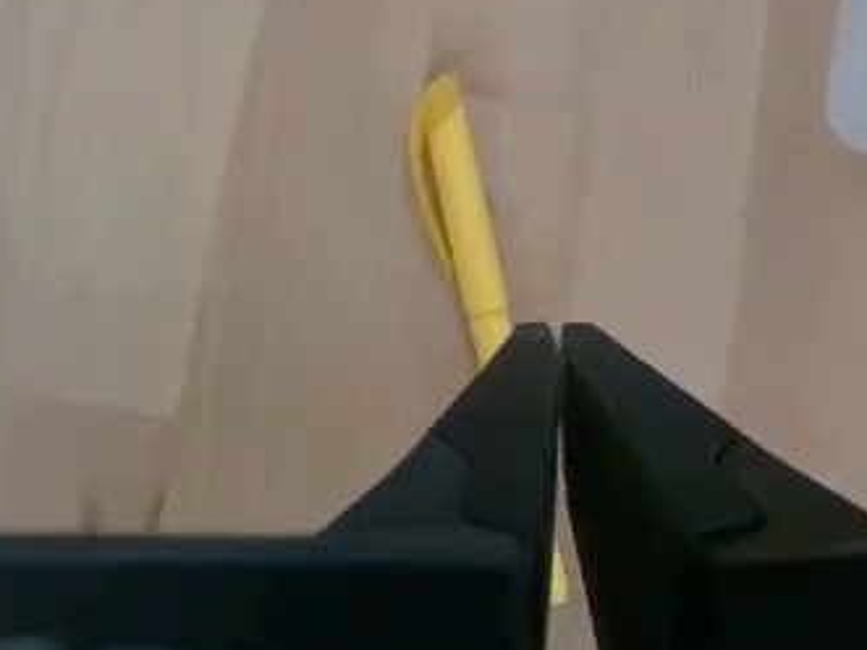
the yellow highlighter located at x=449, y=179 lateral position vs fingertips: left 17 mm
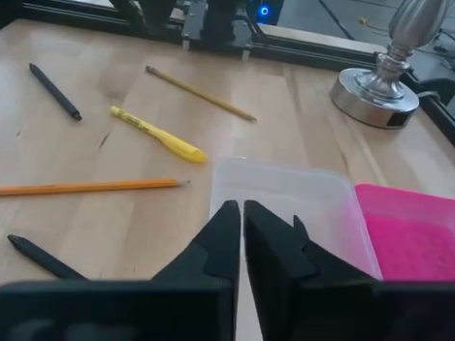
the yellow highlighter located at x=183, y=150 lateral position vs fingertips: left 45 mm
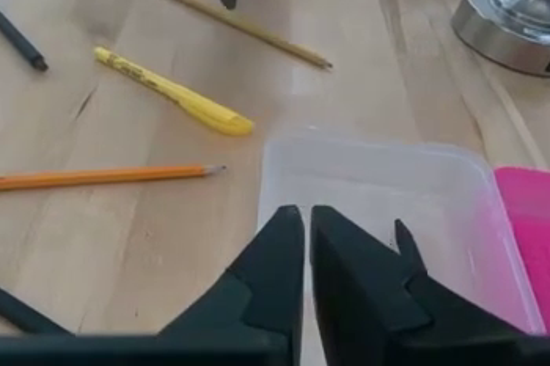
the black pen located at x=29, y=51 lateral position vs fingertips: left 181 mm
